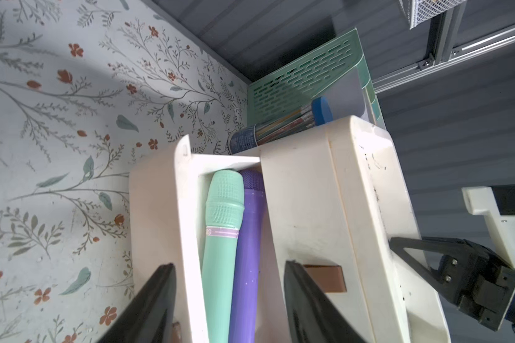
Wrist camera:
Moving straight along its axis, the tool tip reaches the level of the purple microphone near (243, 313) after 0.06 meters.
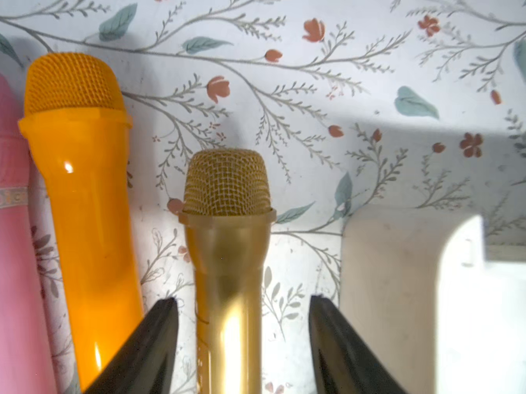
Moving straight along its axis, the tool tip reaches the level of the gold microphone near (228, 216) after 0.03 meters.
